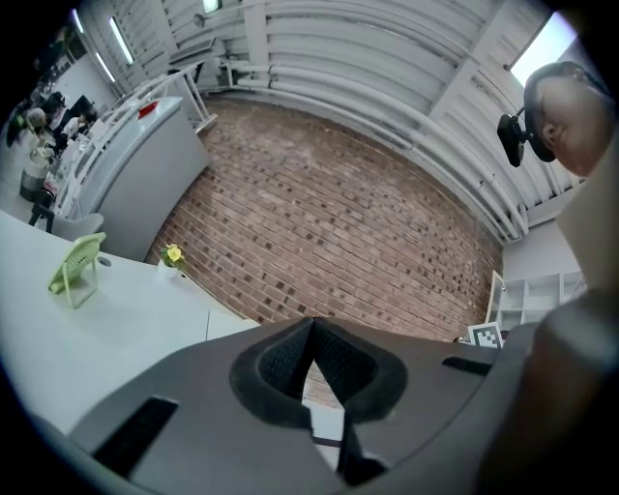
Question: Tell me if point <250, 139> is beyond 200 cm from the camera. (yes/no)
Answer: No

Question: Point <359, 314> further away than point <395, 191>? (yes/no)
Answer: No

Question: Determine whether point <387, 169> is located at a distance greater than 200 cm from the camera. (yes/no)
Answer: No

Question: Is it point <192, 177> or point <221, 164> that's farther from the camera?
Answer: Point <221, 164>

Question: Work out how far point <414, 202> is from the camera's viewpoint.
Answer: 110.3 cm

